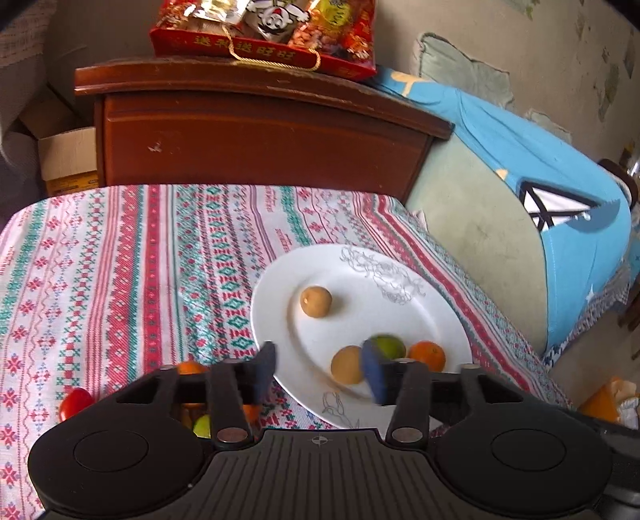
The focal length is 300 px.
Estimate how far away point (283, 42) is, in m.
0.388
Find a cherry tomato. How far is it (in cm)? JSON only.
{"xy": [79, 398], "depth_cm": 12.6}
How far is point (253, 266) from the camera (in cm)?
27.5
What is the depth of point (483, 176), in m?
0.354
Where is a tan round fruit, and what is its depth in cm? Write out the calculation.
Pixel: (316, 299)
Edges: (311, 317), (319, 286)
Size in the image = √((319 − 311)² + (317 − 286)²) = 32 px
Real size ≈ 2.5 cm
Depth = focal length × real size / size in the image = 300 × 2.5 / 32 = 23.4 cm
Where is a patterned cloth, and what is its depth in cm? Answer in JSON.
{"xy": [119, 282], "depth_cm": 21.7}
